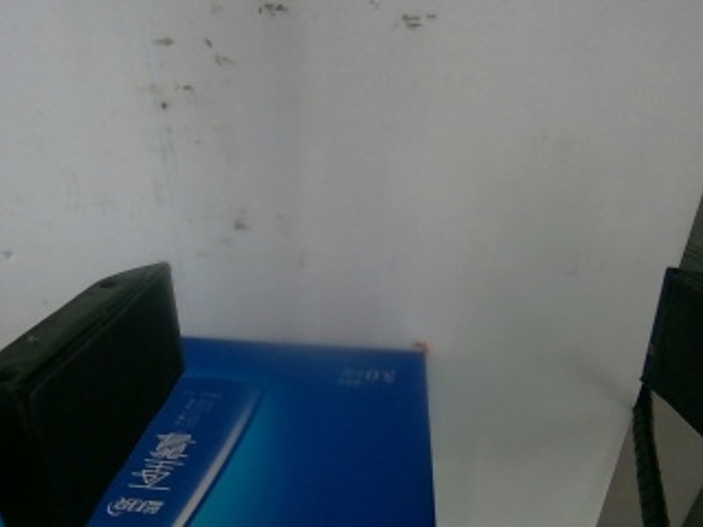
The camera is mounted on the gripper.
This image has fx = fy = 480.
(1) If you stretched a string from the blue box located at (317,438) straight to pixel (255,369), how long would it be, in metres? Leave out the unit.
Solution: 0.07
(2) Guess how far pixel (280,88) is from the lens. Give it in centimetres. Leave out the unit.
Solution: 25
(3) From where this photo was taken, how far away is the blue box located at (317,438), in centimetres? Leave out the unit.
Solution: 24
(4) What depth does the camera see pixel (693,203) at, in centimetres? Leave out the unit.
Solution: 26
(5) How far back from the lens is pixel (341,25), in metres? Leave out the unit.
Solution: 0.24
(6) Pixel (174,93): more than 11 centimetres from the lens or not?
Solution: yep
